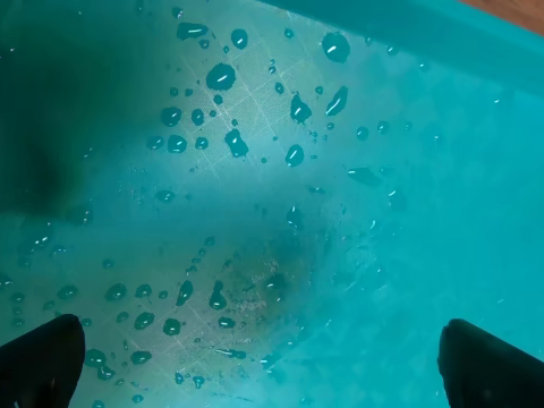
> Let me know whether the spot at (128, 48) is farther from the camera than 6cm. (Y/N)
Y
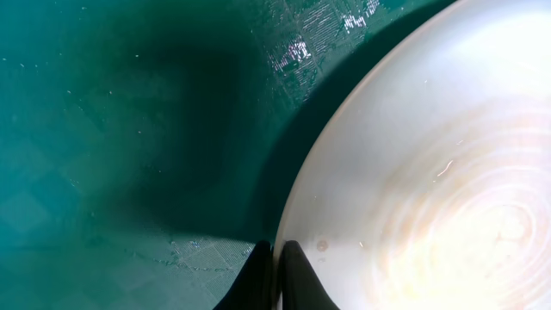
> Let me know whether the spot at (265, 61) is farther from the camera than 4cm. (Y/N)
Y
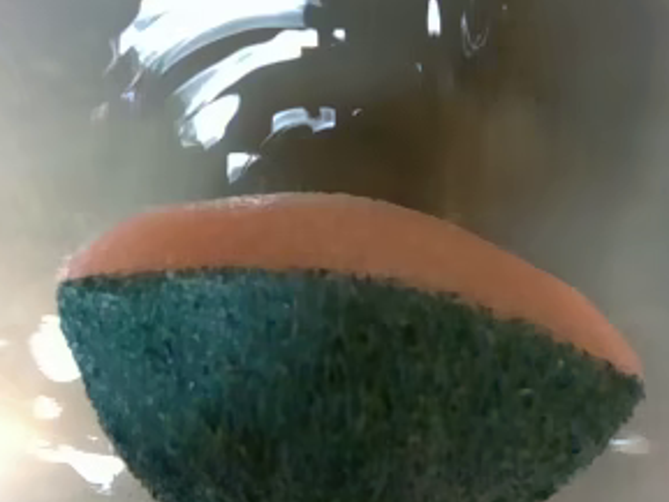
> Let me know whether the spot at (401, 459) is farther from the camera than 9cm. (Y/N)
N
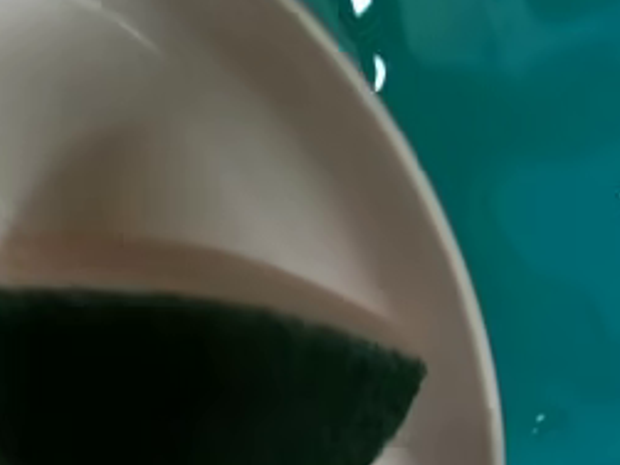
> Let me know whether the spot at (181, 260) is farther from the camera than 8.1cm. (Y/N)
Y
